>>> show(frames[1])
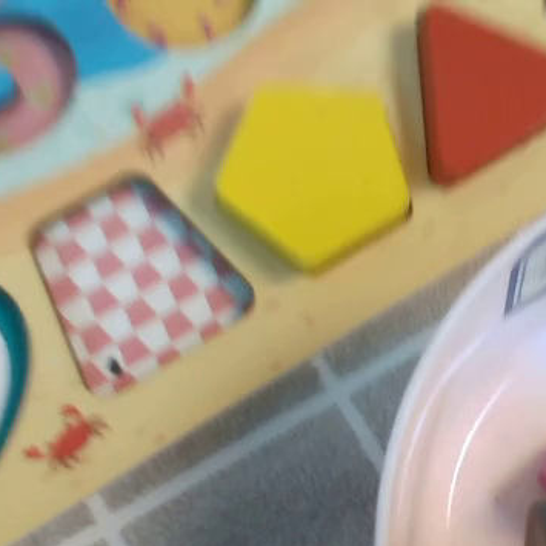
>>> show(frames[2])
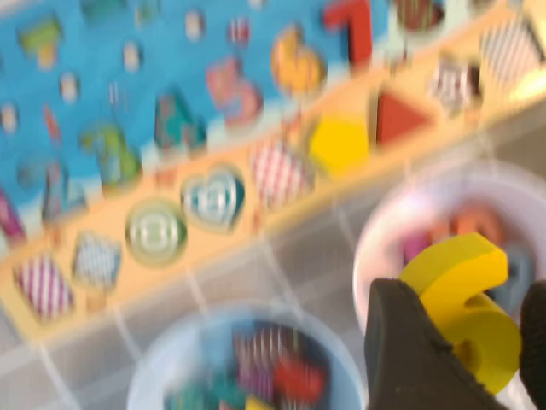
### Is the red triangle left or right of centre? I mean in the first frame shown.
right

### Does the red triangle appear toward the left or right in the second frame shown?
right

